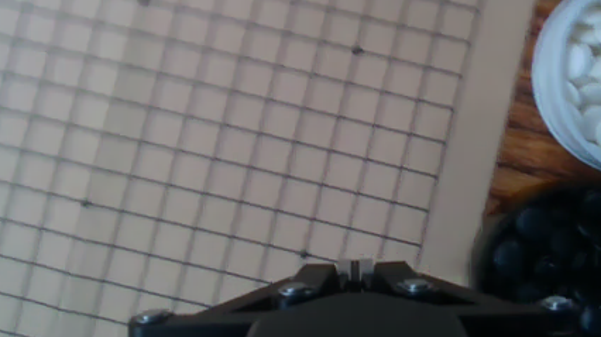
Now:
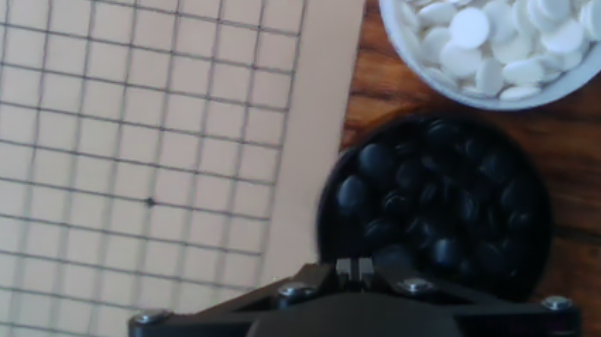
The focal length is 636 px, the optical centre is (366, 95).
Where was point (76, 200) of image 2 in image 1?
[236, 248]
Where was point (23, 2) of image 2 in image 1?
[214, 65]
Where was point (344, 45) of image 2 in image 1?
[494, 121]
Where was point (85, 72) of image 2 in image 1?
[260, 129]
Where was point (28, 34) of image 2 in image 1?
[215, 93]
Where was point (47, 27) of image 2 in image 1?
[232, 88]
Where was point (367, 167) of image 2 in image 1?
[523, 230]
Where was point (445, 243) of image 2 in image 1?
[590, 310]
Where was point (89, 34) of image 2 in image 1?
[268, 96]
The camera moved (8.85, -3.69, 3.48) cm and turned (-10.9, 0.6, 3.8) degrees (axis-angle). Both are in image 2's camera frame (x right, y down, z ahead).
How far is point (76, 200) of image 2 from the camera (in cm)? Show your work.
In image 1: (236, 248)
Lens distortion: small
Without the rotation = (236, 248) rotated by (10.9, -0.6, -3.8) degrees = (239, 133)
Shift in x = 239 - 76 = 163 px
Pixels from centre = 239 - 366 = -127 px
Depth = (focal length × move right - pixels from centre × move ahead) / shift = (636 × 8.85 - (-127) × 3.48) / 163 = (5628.6 - (-441.96)) / 163 = 6070.56 / 163 = 37.2 cm
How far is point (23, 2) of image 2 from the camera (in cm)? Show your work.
In image 1: (214, 65)
Lens distortion: small
Without the rotation = (214, 65) rotated by (10.9, -0.6, -3.8) degrees = (197, -48)
Shift in x = 197 - 23 = 174 px
Pixels from centre = 197 - 366 = -169 px
Depth = (focal length × move right - pixels from centre × move ahead) / shift = (636 × 8.85 - (-169) × 3.48) / 174 = (5628.6 - (-588.12)) / 174 = 6216.72 / 174 = 35.7 cm
